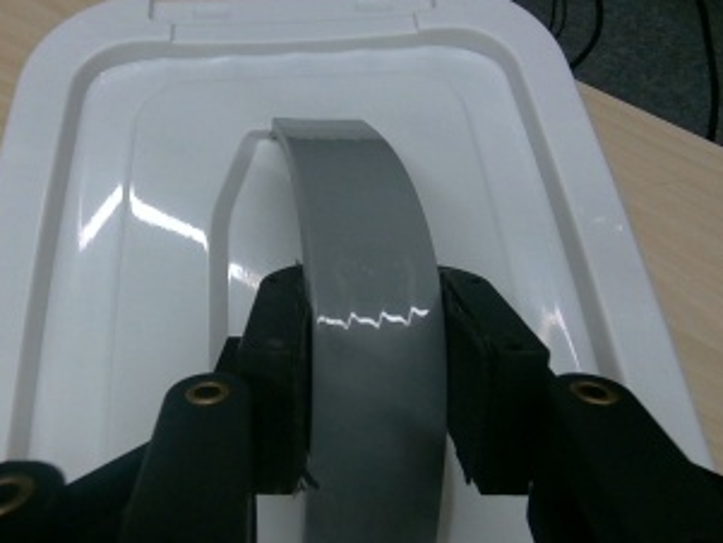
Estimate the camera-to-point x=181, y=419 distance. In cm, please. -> 6.3 cm.
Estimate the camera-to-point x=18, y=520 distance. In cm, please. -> 5.1 cm.
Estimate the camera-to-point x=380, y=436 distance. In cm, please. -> 8.5 cm.
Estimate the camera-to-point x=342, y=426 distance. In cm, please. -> 8.4 cm.
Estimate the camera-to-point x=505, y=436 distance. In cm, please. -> 7.7 cm.
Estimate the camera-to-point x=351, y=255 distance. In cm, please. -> 9.3 cm.
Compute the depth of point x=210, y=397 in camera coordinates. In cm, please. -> 7.0 cm.
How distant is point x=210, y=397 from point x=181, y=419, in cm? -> 0.7 cm.
